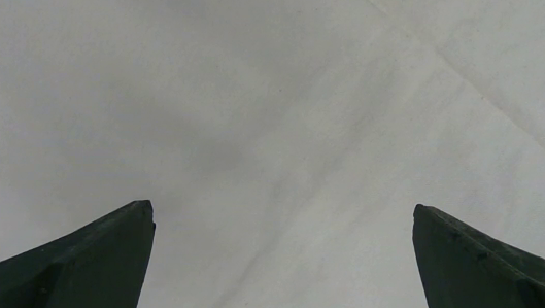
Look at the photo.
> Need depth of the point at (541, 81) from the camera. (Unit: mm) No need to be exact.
It's about 239 mm away.
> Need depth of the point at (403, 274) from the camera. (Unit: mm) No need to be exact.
It's about 275 mm away.
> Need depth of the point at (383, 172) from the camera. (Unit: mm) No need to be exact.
It's about 258 mm away.
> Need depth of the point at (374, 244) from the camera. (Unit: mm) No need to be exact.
It's about 271 mm away.
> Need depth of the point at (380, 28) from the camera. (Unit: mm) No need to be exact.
It's about 238 mm away.
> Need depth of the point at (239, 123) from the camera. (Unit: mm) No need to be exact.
It's about 256 mm away.
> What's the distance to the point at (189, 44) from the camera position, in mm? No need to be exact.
Close to 246 mm.
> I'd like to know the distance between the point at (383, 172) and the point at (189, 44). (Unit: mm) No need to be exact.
Roughly 132 mm.
